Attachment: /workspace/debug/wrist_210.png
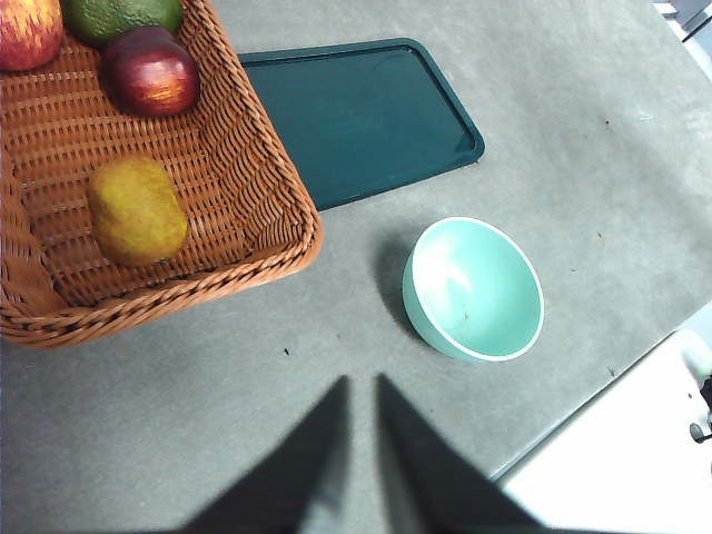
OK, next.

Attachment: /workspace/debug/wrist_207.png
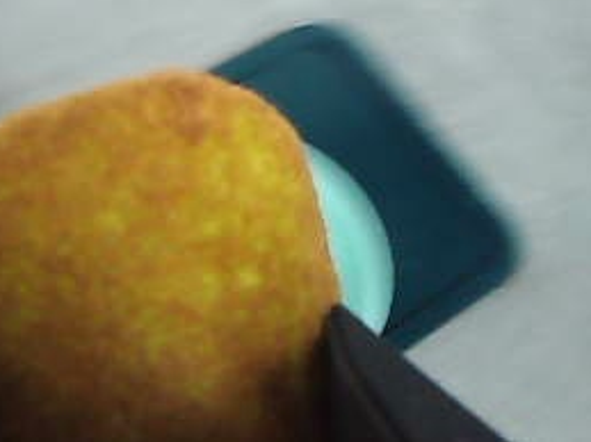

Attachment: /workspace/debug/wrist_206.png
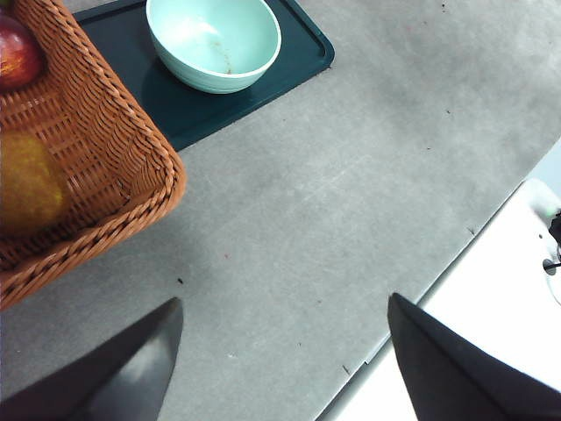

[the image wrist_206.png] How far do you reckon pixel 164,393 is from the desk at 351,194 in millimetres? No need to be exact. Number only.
324
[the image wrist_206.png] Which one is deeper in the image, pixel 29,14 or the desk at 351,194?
desk at 351,194
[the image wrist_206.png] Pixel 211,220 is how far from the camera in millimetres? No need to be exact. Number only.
349
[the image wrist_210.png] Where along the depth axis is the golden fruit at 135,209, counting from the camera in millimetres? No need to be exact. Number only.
306
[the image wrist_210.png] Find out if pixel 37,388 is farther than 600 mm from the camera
No
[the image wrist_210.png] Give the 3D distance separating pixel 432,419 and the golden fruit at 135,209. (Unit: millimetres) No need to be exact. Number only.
257
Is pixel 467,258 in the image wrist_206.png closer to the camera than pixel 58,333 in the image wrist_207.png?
No
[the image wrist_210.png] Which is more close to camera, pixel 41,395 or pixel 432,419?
pixel 41,395
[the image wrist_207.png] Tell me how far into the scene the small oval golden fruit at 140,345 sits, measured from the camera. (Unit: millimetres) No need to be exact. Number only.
103
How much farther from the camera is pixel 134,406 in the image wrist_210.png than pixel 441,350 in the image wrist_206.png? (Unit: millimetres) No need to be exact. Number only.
224
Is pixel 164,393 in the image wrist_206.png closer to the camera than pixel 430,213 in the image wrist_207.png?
Yes
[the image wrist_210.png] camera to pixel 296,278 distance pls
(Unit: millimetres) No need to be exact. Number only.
391
